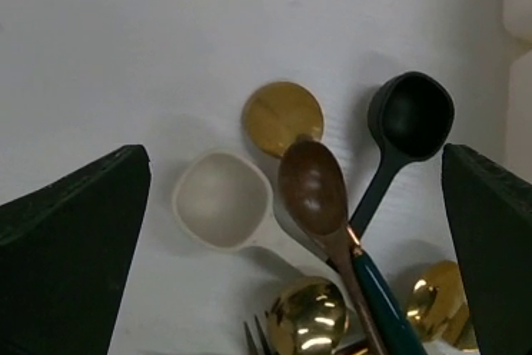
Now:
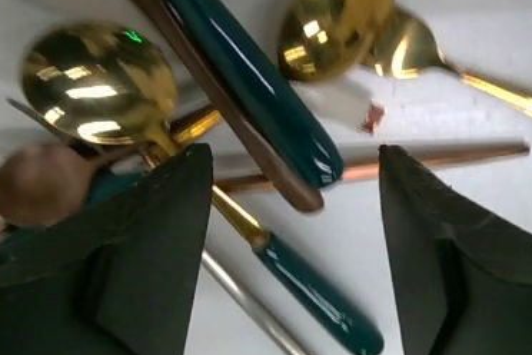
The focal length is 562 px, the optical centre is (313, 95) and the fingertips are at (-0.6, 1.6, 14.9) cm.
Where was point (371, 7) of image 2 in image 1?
[449, 305]
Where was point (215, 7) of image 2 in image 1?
[380, 279]
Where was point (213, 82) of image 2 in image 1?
[374, 326]
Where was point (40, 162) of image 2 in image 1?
out of view
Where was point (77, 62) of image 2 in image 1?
[302, 303]
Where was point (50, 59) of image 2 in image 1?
[289, 298]
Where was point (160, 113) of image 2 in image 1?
[332, 346]
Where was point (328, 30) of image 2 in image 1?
[421, 316]
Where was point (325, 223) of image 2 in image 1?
out of view
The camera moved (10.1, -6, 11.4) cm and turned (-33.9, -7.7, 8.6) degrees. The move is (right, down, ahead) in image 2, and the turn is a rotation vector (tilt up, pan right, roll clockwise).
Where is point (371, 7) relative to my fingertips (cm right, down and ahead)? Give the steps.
In image 1: (449, 305)
Lens distortion: small
Corrected for the turn = (449, 305) rotated by (33.9, 7.7, -8.6) degrees = (534, -66)
Shift in x = 534 - 371 = 163 px
Pixels from centre = 534 - 313 = 221 px
Depth = (focal length * move right - pixels from centre * move ahead) / shift = (562 * 10.1 - 221 * 11.4) / 163 = (5676.2 - 2519.4) / 163 = 3156.8 / 163 = 19.4 cm
Right of the camera = (x - centre x) * depth / focal length = (371 - 313) * 19.4 / 562 = 2.0 cm
Down from the camera = (y - centre y) * depth / focal length = (7 - 95) * 19.4 / 562 = -3.0 cm
From the fingertips = (right, down, depth) - fingertips = (2.0, -3.0, 19.4) - (-0.6, 1.6, 14.9) = (2.6, -4.6, 4.5) cm
Between the fingers? no
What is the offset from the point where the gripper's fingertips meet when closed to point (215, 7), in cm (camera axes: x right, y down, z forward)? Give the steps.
In image 1: (380, 279)
Lens distortion: small
Corrected for the turn = (380, 279) rotated by (33.9, 7.7, -8.6) degrees = (461, -81)
Shift in x = 461 - 215 = 246 px
Pixels from centre = 461 - 313 = 148 px
Depth = (focal length * move right - pixels from centre * move ahead) / shift = (562 * 10.1 - 148 * 11.4) / 246 = (5676.2 - 1687.2) / 246 = 3989 / 246 = 16.2 cm
Right of the camera = (x - centre x) * depth / focal length = (215 - 313) * 16.2 / 562 = -2.8 cm
Down from the camera = (y - centre y) * depth / focal length = (7 - 95) * 16.2 / 562 = -2.5 cm
From the fingertips = (right, down, depth) - fingertips = (-2.8, -2.5, 16.2) - (-0.6, 1.6, 14.9) = (-2.2, -4.1, 1.3) cm
Between the fingers? no
